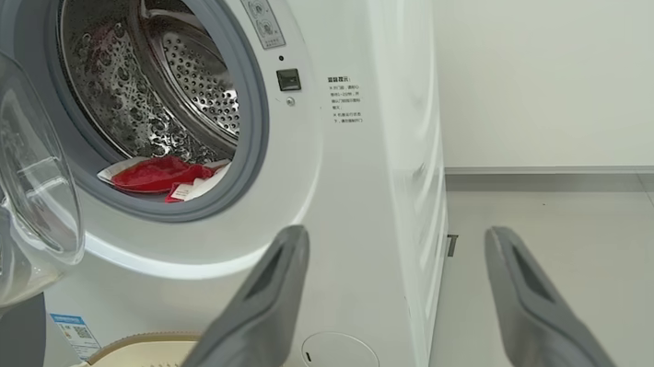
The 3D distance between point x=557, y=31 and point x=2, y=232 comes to 93.3 centimeters.
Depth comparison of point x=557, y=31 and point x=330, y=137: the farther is point x=557, y=31.
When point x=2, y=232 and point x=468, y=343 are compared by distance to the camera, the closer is point x=2, y=232.
